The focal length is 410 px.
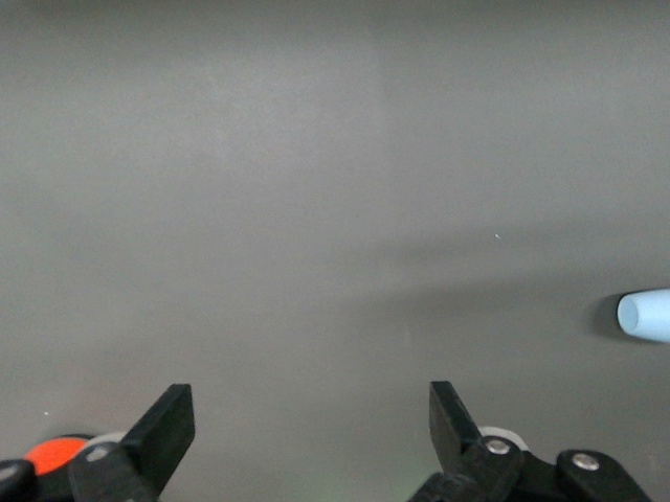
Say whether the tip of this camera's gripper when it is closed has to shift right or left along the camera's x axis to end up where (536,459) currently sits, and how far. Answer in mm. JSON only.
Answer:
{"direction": "right", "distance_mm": 63}

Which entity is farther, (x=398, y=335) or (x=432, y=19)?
(x=398, y=335)

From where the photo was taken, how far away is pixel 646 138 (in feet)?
1.691

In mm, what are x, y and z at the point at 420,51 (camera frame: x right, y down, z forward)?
(101, -251, 497)

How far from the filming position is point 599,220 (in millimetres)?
542

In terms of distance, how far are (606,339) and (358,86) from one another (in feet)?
1.636

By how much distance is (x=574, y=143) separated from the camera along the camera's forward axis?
519 millimetres

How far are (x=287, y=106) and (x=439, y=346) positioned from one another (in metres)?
0.392

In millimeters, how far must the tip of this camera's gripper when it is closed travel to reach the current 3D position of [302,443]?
523

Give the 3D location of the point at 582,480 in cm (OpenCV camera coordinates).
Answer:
(5.5, 5.1, 9.1)

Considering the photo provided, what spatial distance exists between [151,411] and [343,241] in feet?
1.424

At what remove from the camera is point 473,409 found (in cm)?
61.1

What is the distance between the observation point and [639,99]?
0.505m

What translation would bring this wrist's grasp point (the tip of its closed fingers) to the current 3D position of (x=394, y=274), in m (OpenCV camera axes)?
(0.088, -0.036, 0.399)

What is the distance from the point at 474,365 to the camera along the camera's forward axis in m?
0.593

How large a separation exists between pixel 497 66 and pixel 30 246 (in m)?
0.669

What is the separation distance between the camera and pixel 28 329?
593 mm

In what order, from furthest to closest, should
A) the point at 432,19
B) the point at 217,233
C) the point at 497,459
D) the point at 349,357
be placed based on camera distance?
1. the point at 349,357
2. the point at 217,233
3. the point at 432,19
4. the point at 497,459

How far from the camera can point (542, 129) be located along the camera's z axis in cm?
51.5

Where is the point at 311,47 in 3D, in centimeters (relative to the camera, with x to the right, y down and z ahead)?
(-3.3, -25.7, 49.8)

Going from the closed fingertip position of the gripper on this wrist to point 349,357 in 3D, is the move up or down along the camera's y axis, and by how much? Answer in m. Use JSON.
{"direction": "down", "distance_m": 0.087}

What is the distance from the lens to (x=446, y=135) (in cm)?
51.9

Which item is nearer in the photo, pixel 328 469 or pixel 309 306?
pixel 309 306

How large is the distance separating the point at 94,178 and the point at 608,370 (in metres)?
0.777

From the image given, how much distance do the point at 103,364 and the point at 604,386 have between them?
0.751 m

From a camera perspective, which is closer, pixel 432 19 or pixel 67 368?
pixel 432 19

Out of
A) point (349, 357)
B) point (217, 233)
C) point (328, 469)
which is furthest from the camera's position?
point (328, 469)
